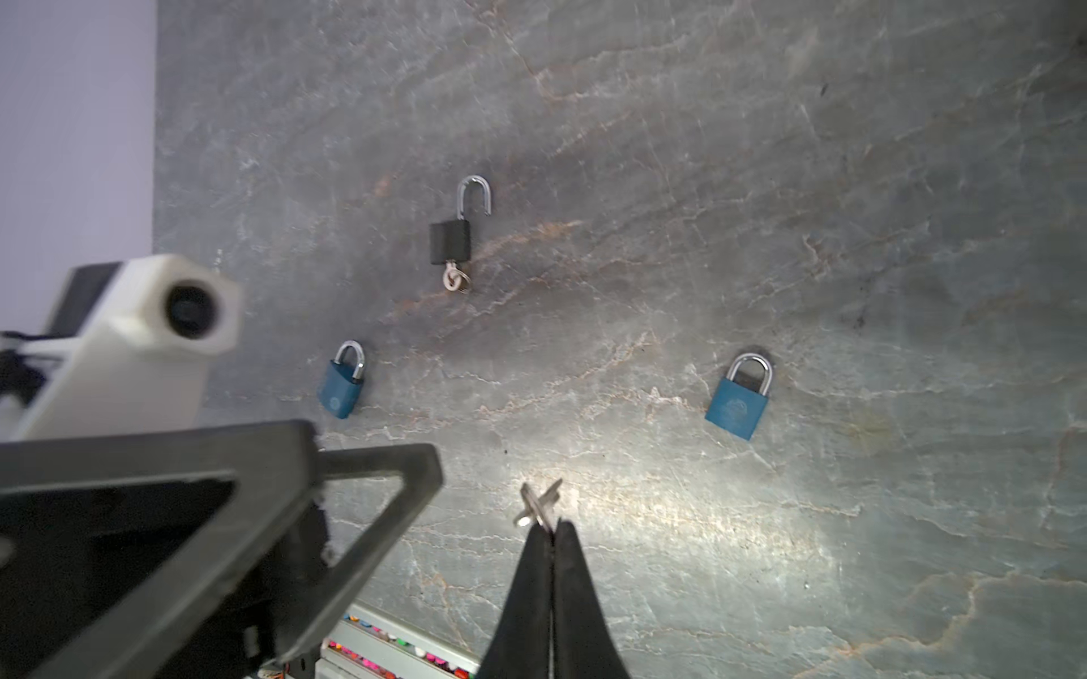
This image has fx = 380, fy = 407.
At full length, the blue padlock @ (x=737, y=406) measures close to 43 mm.
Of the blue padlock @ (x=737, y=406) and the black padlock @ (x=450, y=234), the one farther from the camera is the black padlock.
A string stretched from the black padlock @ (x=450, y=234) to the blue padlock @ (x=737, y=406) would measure 221 mm.
